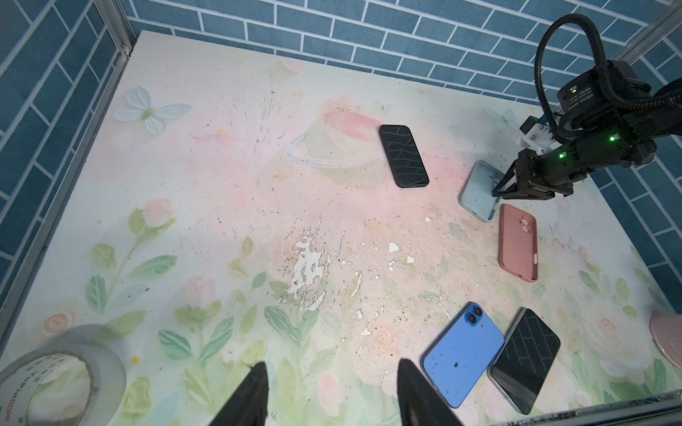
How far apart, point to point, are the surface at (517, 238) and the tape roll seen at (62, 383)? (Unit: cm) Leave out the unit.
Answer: 71.6
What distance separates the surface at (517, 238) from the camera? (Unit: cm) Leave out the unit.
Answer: 48.1
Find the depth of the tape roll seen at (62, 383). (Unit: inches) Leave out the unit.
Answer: 10.1
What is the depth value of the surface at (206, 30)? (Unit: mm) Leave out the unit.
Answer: 513
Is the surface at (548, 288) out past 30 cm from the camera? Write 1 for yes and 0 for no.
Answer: 1
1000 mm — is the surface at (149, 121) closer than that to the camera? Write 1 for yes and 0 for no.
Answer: 1
